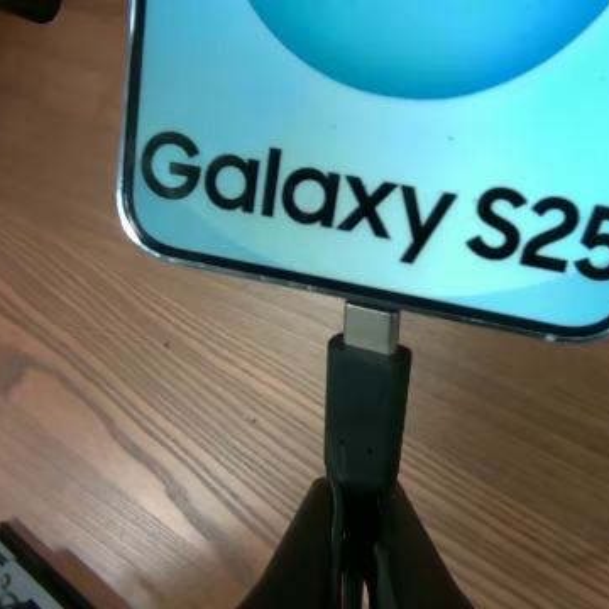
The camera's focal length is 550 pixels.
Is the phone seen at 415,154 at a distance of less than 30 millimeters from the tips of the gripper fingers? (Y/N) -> N
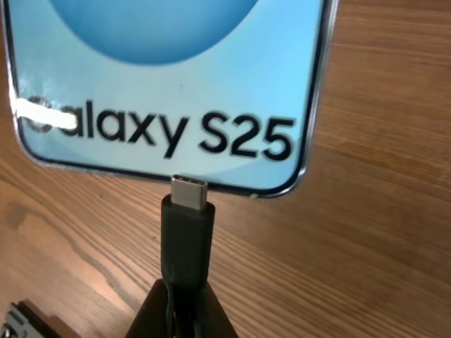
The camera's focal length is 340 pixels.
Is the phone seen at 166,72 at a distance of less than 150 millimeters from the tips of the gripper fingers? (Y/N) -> Y
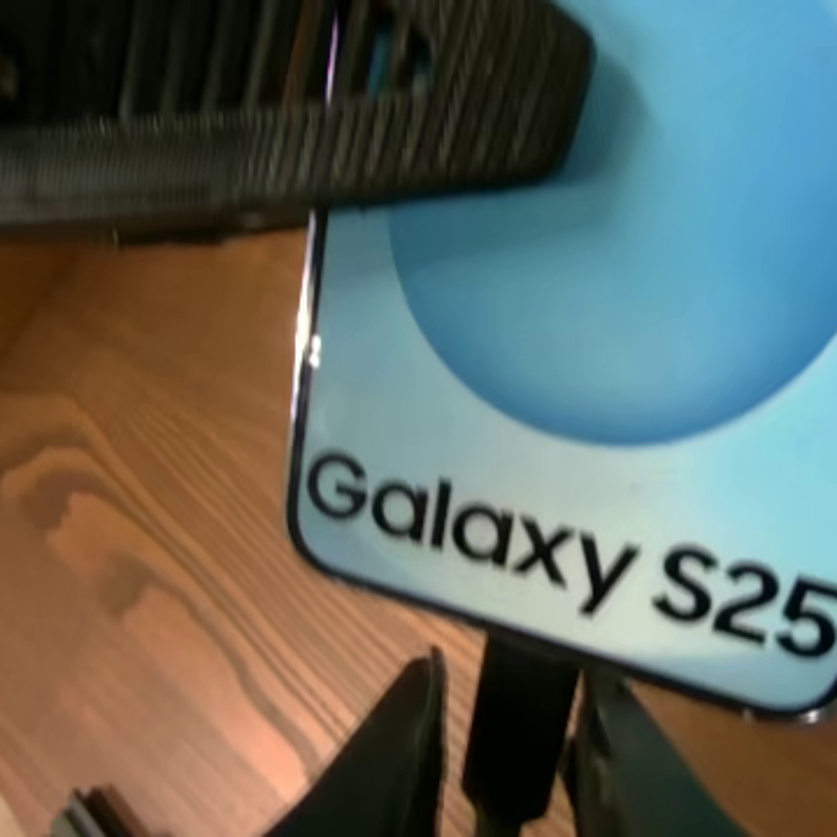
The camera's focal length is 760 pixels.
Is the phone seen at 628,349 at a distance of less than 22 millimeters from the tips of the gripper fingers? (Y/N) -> N
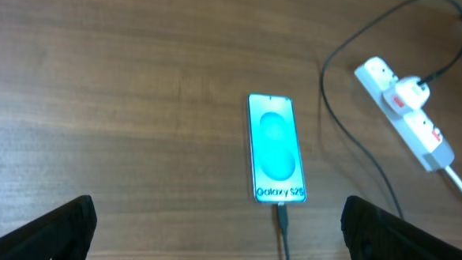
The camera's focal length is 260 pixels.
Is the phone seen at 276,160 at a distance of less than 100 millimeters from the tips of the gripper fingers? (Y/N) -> N
